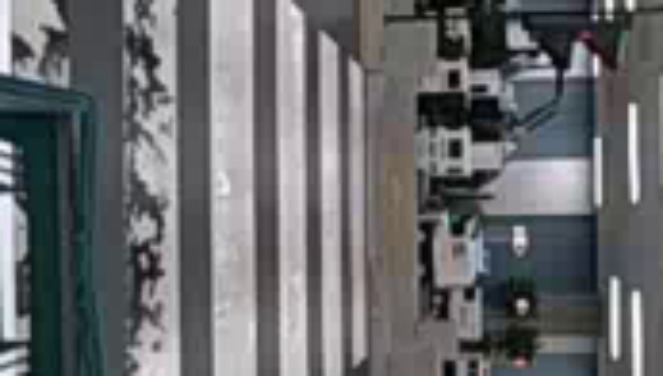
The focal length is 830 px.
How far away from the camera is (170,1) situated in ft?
9.472

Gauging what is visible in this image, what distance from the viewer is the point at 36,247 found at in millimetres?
476

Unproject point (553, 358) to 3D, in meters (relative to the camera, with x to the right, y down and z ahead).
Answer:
(3.962, 3.063, 14.910)

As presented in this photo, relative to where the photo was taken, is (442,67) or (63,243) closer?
(63,243)

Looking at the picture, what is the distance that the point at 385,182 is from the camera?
716.6cm

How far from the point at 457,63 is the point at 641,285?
3.593 metres

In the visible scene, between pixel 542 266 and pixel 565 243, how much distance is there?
22.47 inches

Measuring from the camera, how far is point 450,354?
8.402 m

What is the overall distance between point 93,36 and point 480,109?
7842 mm

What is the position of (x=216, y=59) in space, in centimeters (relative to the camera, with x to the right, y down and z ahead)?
(-46.3, -51.3, 333.2)

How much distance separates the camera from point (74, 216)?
0.478 metres

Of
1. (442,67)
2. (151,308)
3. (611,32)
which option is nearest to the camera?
(151,308)

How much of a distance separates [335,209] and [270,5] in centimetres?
173.5

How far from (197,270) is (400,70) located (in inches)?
163.57

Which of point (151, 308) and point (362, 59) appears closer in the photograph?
point (151, 308)

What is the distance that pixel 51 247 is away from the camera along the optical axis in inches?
18.63

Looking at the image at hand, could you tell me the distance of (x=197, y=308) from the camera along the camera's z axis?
3.057 metres

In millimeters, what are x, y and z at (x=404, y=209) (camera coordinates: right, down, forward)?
(661, 198, 7691)

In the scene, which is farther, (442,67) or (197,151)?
(442,67)

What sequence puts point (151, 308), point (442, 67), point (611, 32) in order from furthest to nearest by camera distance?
point (442, 67) → point (611, 32) → point (151, 308)

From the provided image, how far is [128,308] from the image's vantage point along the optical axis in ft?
8.217

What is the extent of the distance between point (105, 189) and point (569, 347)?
44.679ft

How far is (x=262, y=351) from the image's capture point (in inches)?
150.42
